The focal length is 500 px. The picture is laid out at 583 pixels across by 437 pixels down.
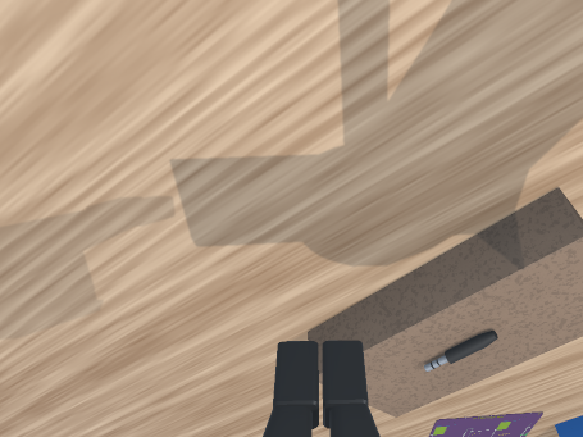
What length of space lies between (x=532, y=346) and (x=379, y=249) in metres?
0.096

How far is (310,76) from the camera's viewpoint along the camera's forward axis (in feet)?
0.550

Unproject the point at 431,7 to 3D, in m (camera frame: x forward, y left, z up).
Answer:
(0.152, -0.043, 0.066)

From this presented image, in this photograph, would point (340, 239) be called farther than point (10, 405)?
No

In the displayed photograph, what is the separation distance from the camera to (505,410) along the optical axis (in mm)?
367

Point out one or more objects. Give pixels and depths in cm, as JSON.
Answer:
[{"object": "box", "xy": [477, 292], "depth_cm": 21.0}, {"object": "plug", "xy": [464, 350], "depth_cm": 23.2}, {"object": "card", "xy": [482, 429], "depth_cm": 38.9}]

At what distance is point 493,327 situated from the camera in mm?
229

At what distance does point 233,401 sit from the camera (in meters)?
0.332

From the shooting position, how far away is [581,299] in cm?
21.5

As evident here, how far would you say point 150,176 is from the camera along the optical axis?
0.643ft

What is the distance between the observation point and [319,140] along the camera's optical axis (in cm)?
18.6

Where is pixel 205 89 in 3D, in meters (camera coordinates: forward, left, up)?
(0.170, 0.029, 0.043)

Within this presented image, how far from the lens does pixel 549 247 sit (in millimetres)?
195

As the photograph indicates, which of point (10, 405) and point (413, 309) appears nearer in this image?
point (413, 309)

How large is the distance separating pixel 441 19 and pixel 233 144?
8.4 cm

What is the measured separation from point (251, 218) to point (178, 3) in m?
0.091

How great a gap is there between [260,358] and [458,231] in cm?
14.0
